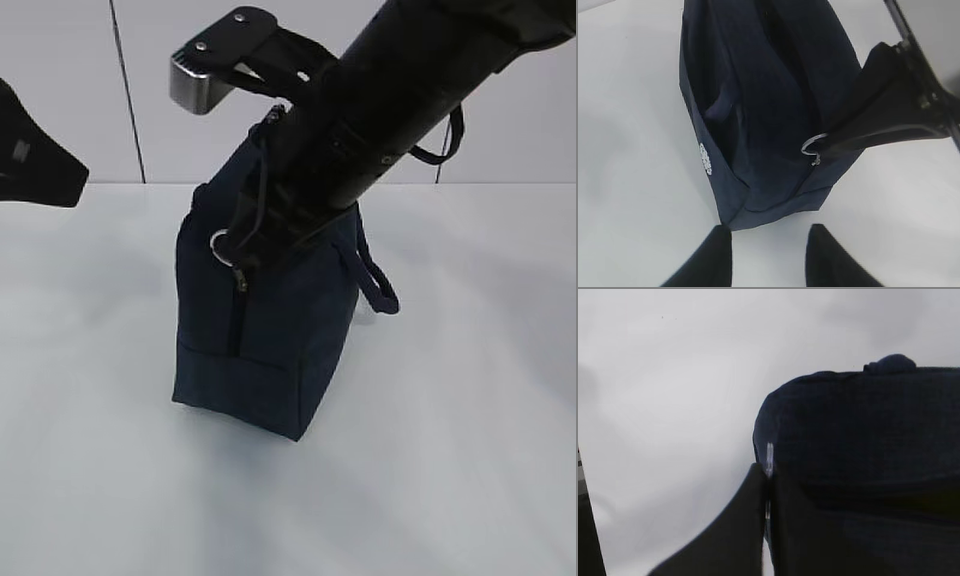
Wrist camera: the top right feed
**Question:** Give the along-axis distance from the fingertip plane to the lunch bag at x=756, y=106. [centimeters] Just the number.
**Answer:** 13.8

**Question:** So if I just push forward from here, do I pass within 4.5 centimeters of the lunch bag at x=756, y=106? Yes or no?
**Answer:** yes

